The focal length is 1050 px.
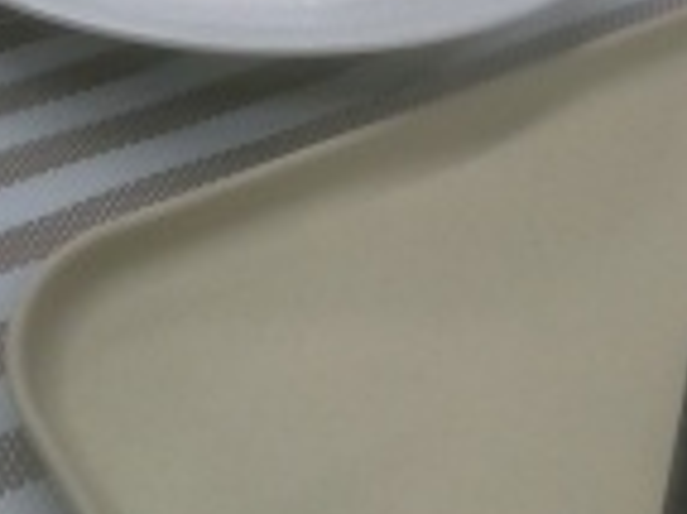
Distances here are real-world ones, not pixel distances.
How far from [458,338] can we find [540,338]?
17 mm

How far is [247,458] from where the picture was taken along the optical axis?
7.18 inches

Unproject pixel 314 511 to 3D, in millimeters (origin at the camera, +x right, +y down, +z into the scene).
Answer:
(-5, 43, 179)

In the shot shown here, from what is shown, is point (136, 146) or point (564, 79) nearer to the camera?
point (136, 146)

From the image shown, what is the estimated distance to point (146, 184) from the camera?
226mm

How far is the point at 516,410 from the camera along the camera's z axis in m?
0.203

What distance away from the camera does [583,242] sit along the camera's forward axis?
0.237 metres

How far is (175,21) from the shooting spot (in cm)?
21.5

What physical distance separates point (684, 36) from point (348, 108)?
3.51 inches

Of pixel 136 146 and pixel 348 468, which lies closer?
pixel 348 468

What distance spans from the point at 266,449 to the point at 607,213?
101 mm

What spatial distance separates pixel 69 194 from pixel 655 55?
0.494ft

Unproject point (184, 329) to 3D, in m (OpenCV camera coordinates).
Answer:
(-0.030, 0.014, 0.197)

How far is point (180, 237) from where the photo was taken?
0.205 m

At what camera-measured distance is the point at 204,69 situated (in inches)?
10.11

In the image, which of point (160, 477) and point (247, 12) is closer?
point (160, 477)

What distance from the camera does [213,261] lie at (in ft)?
0.686

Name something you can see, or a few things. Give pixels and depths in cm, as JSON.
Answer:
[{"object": "tray", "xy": [545, 223], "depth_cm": 23.8}]
